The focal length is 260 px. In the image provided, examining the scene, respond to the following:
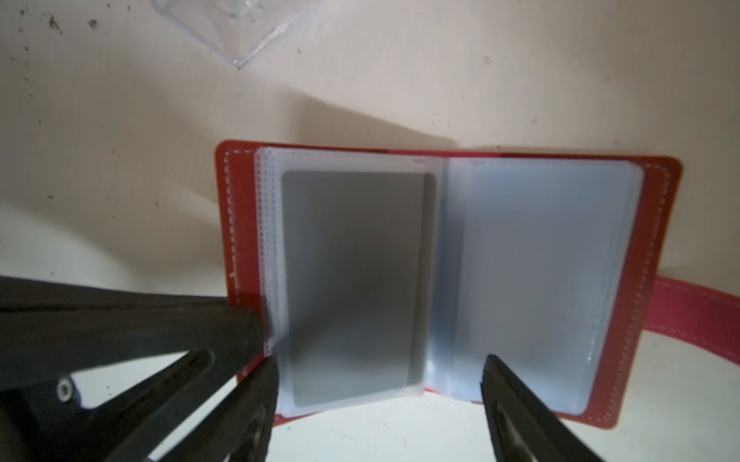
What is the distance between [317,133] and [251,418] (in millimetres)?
98

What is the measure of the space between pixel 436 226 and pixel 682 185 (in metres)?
0.088

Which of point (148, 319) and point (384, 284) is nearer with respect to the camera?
point (148, 319)

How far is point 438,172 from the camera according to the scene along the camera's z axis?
3.90 inches

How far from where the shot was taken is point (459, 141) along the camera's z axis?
10.1cm

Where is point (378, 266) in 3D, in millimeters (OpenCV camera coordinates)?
(1, 14, 100)

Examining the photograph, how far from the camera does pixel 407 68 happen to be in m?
0.098

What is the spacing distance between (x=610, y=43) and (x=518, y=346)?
0.358ft

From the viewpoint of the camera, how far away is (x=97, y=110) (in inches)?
4.78

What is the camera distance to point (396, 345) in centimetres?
10.9

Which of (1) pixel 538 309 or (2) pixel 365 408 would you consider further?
(2) pixel 365 408

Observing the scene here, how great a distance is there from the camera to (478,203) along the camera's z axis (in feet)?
0.330

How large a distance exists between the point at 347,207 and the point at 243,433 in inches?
2.94

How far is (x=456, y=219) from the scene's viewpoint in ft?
0.340

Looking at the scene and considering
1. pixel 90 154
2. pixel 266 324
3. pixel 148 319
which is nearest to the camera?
pixel 148 319

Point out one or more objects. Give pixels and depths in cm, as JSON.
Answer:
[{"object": "red card holder", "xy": [656, 223], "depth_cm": 9.3}, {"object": "grey-looking credit card", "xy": [352, 279], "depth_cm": 9.8}]

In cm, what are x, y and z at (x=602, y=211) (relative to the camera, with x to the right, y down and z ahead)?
(8.3, -0.5, 9.5)

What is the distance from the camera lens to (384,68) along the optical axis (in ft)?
0.324
